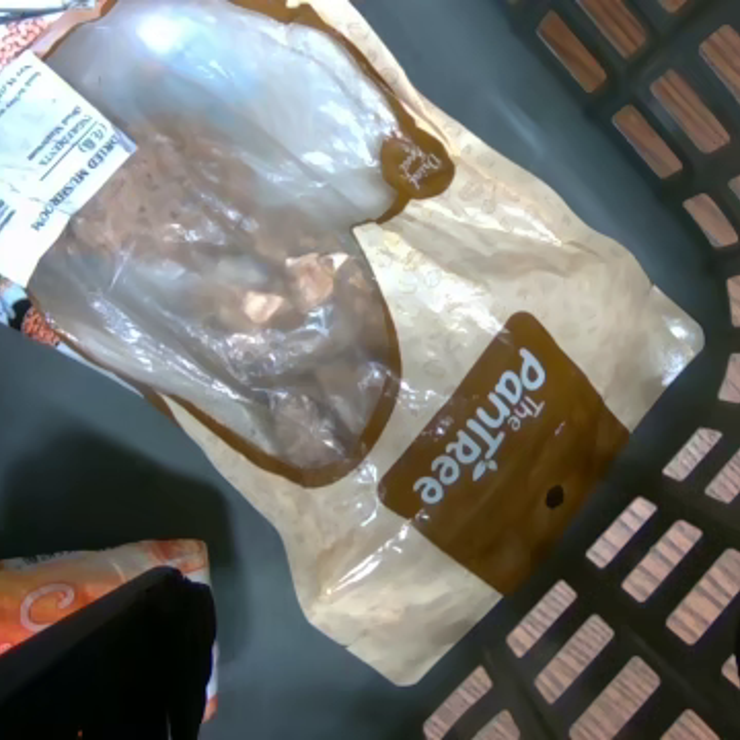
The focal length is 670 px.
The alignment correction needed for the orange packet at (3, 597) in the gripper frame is 11.0 centimetres left and 4.6 centimetres down.
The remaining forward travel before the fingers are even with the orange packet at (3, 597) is 4.7 centimetres.
